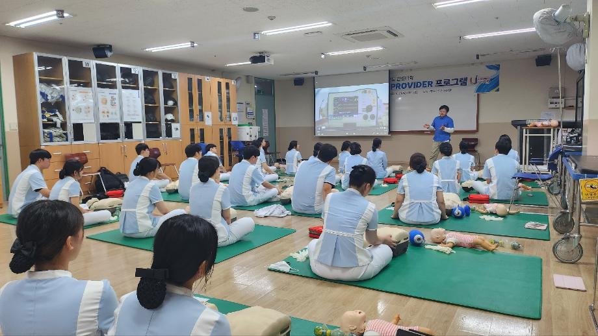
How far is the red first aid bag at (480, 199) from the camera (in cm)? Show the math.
Opposite edges: (467, 198), (489, 199)
Real span ≈ 31.8 cm
Span in pixels = √((489 - 467)² + (199 - 198)²) = 22 px
Focal length ≈ 410 px
Distance from the camera = focal length × real span / span in pixels = 410 × 31.8 / 22 = 592.6 cm
